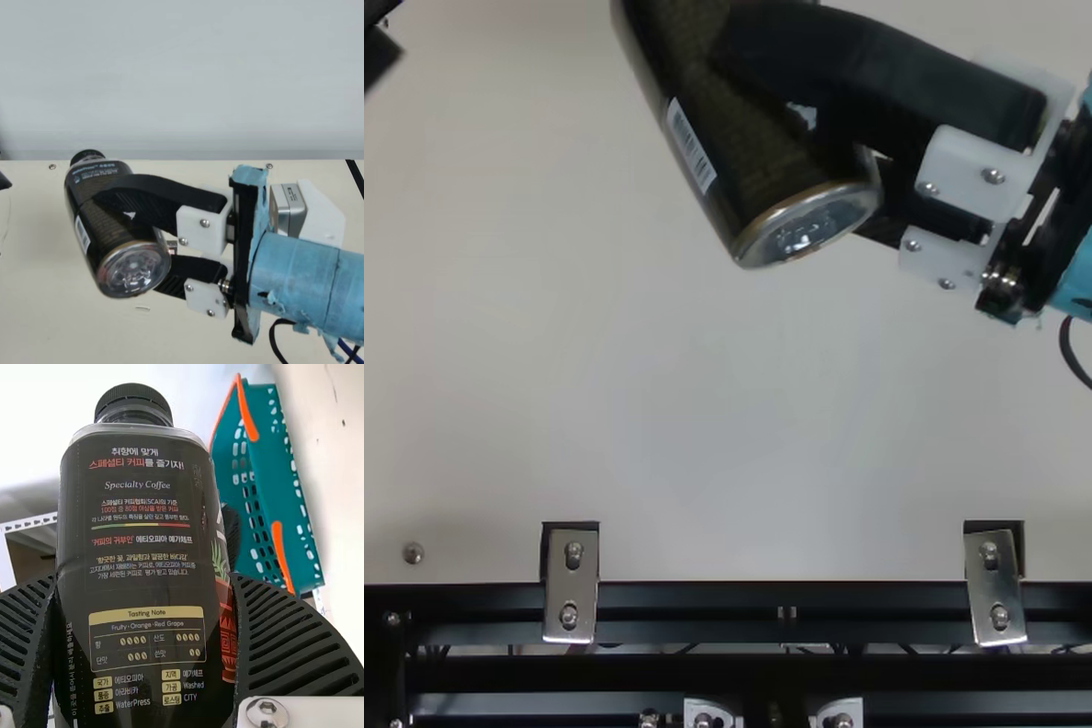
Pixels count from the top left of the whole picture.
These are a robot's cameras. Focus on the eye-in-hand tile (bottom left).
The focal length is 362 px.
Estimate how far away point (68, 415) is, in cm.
77.4
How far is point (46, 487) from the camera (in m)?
1.163
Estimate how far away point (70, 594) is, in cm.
9.9
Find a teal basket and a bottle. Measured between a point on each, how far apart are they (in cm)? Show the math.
Teal basket: at (278, 501), depth ~ 53.2 cm
Bottle: at (145, 594), depth ~ 9.7 cm
Difference across the image ~ 20.2 cm
Depth difference = 53.2 - 9.7 = 43.5 cm
Distance = sqrt(difference across the image**2 + depth difference**2) = sqrt(20.2**2 + 43.5**2) = 48.0 cm
